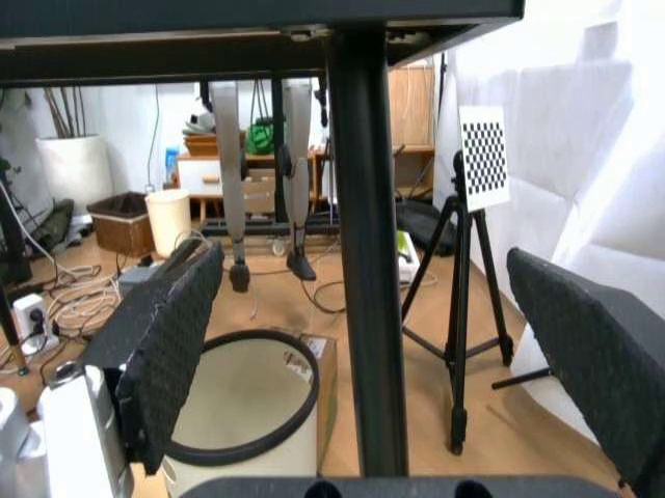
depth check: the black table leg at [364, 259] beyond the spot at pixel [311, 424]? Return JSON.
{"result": false}
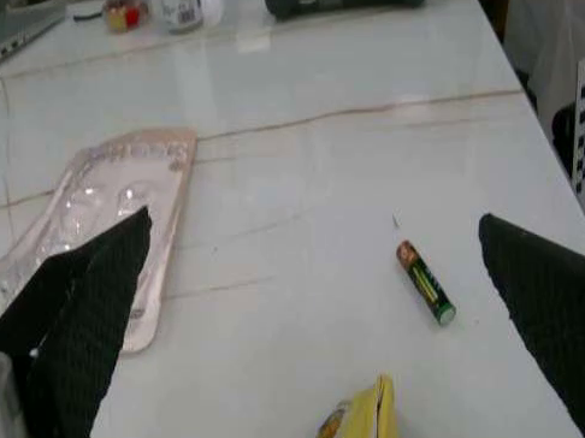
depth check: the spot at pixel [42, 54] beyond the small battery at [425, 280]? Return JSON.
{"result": true}
